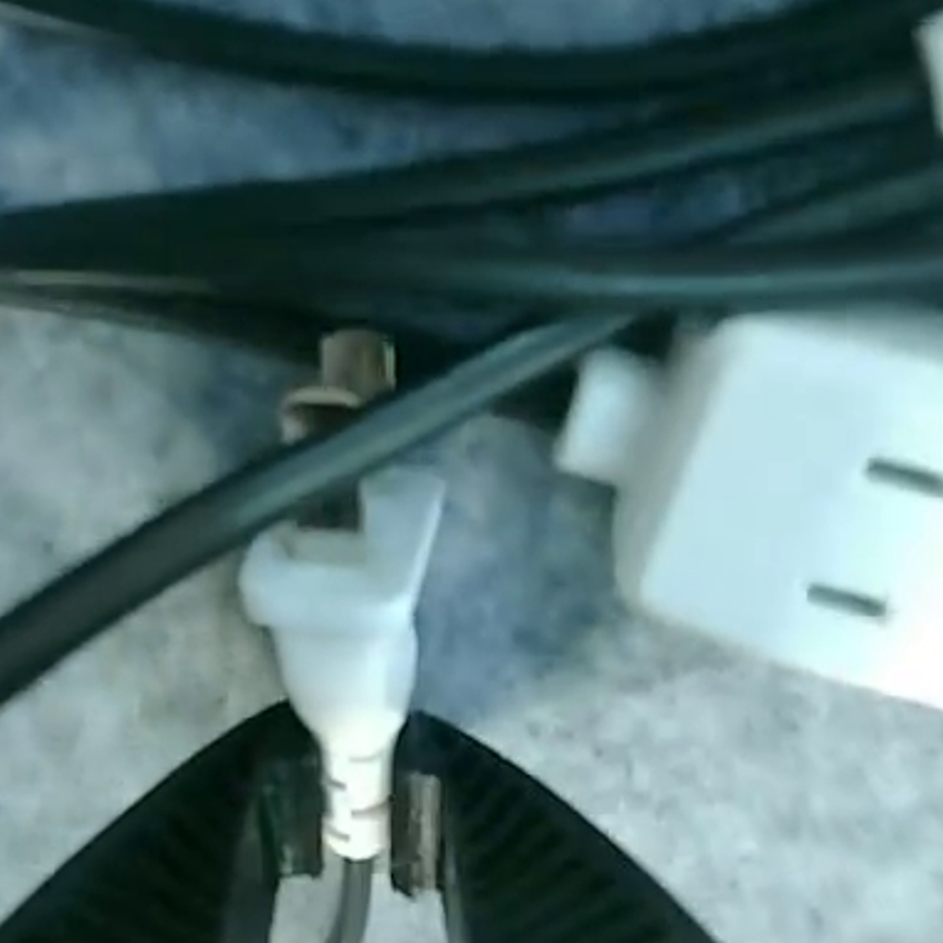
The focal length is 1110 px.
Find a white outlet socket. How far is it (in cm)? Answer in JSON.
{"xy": [907, 523], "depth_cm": 9.4}
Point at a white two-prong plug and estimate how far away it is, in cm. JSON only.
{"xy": [340, 597], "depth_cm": 10.0}
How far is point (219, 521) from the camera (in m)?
0.084
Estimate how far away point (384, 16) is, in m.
0.096
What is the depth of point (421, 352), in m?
0.108
